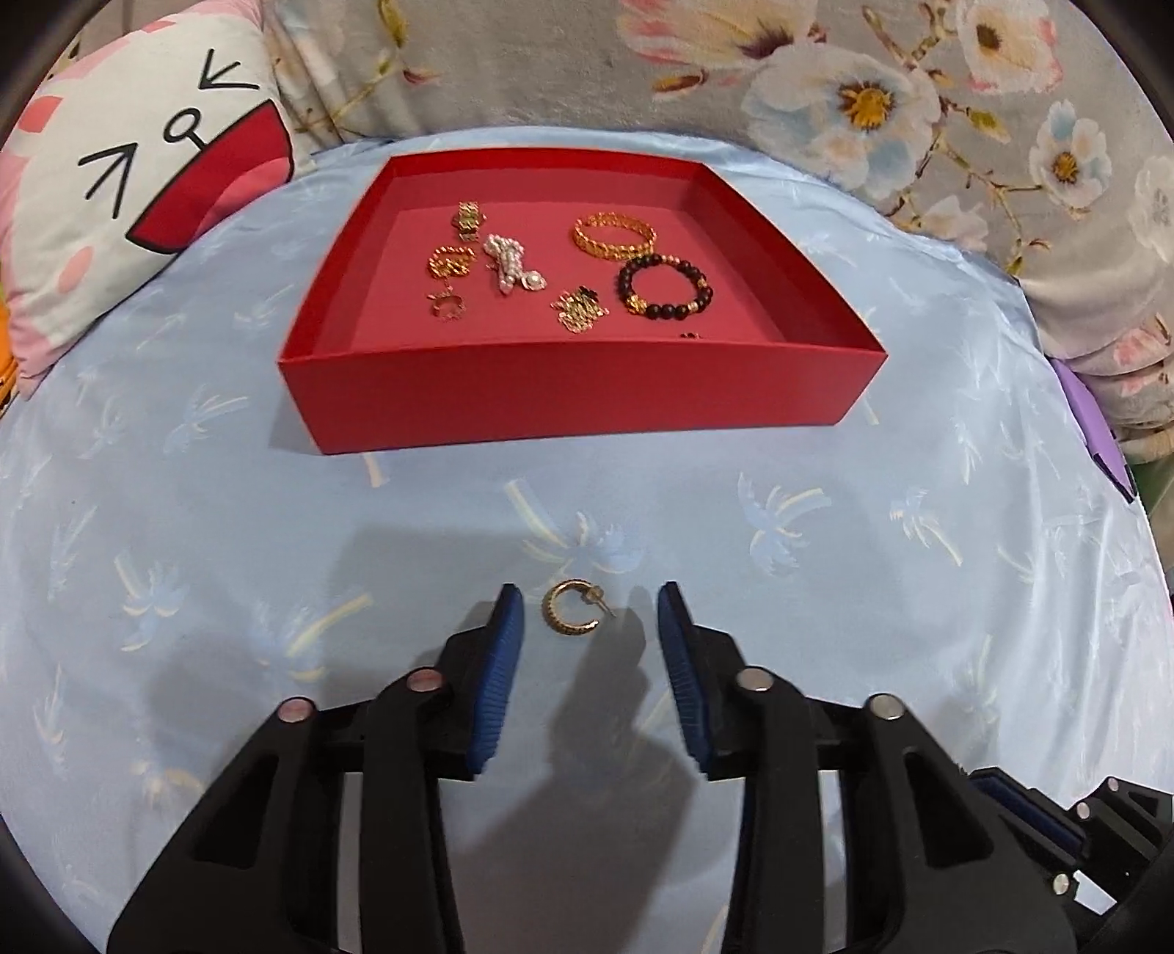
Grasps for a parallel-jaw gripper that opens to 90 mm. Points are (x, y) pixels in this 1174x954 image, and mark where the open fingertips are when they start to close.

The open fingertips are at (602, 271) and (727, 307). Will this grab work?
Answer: Yes

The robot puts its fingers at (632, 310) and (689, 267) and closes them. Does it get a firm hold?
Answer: No

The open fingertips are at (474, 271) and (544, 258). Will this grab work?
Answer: Yes

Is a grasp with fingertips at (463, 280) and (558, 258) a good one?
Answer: Yes

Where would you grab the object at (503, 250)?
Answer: [[475, 271], [543, 258]]

